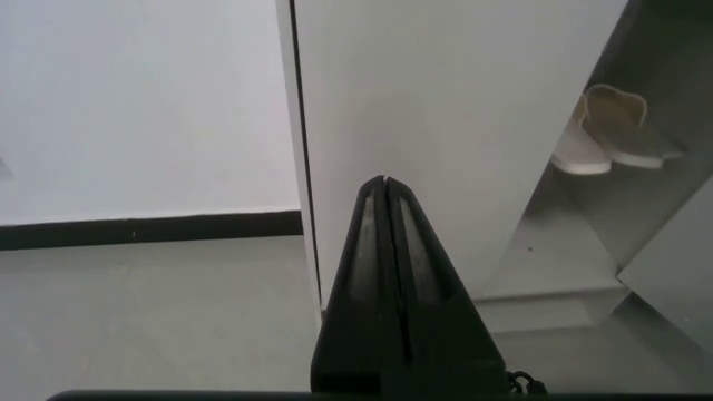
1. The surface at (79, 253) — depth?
~78.6cm
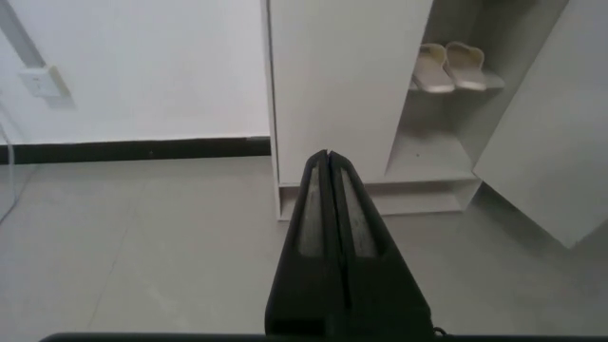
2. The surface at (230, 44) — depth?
~78.3cm
